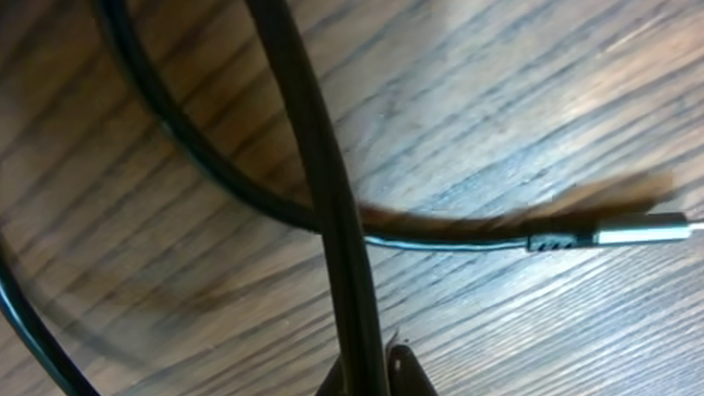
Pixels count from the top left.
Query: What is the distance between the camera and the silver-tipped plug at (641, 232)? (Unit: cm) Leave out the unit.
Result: 11.8
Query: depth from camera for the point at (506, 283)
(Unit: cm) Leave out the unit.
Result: 12.8
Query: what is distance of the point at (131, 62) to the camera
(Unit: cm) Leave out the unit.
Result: 9.0
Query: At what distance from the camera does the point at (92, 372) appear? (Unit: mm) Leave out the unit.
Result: 134
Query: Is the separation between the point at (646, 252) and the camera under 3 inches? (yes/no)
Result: No.
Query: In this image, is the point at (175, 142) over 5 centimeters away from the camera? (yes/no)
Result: Yes.
